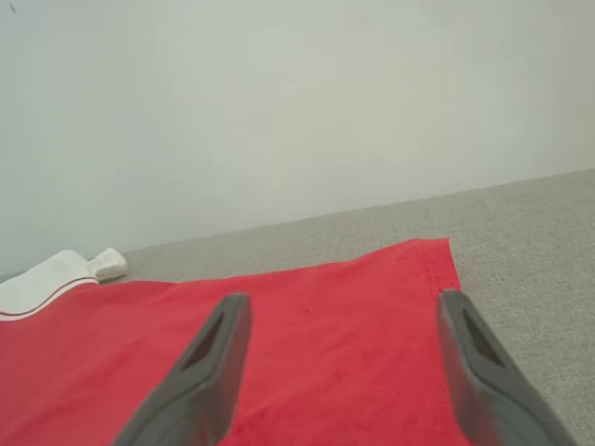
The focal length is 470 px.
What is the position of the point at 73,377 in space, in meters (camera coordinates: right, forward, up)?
(-0.134, 0.285, -0.093)

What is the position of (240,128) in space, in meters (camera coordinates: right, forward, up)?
(-0.069, 0.626, 0.117)

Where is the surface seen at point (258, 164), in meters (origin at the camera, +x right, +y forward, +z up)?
(-0.049, 0.641, 0.075)

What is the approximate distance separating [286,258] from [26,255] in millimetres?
505

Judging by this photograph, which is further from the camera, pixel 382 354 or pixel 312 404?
pixel 382 354

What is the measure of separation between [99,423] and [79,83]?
19.45 inches

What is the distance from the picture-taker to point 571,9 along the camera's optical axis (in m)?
0.538

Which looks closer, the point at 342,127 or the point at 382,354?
the point at 382,354

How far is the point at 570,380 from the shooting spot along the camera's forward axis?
0.668 ft

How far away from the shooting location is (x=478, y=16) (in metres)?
0.552

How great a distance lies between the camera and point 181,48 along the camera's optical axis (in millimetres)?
599

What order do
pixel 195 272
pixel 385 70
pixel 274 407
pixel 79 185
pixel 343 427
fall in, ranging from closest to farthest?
pixel 343 427 < pixel 274 407 < pixel 195 272 < pixel 385 70 < pixel 79 185

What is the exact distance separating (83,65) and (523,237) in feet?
1.778

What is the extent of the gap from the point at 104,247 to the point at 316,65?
389 millimetres

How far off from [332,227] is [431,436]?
26.7 cm

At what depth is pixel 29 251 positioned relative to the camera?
716mm

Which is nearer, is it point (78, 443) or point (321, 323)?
point (78, 443)

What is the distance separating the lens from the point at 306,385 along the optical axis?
0.230 m

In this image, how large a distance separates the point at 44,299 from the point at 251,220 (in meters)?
0.314

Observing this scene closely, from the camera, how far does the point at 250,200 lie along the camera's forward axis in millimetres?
660

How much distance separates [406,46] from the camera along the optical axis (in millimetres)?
573

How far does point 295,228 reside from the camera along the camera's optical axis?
0.458m

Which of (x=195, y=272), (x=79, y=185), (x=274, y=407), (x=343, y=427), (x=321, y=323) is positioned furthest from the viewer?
(x=79, y=185)
